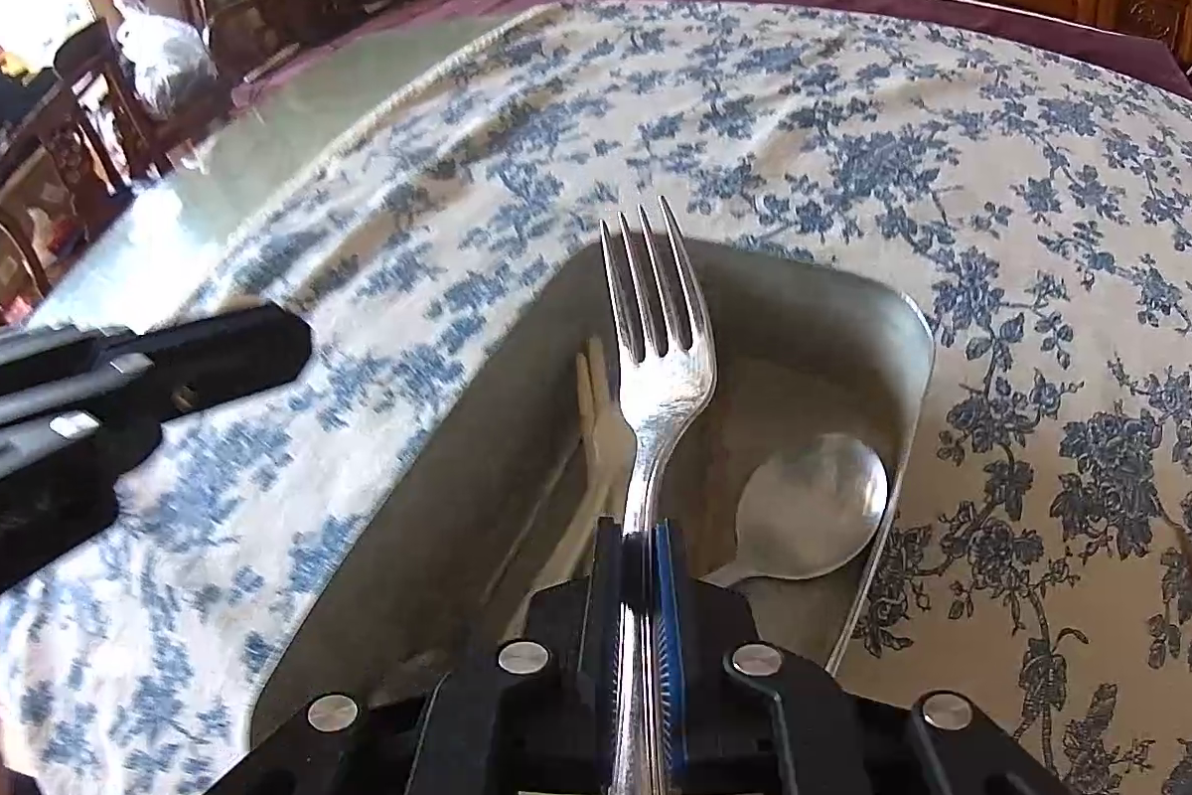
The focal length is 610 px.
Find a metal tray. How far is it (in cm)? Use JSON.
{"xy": [819, 348], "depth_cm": 20.4}
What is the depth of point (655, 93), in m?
0.398
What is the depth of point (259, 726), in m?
0.117
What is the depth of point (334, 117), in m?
0.517
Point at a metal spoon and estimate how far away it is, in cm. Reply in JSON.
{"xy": [815, 505], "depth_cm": 18.0}
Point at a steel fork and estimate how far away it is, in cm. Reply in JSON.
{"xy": [666, 375], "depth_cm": 15.0}
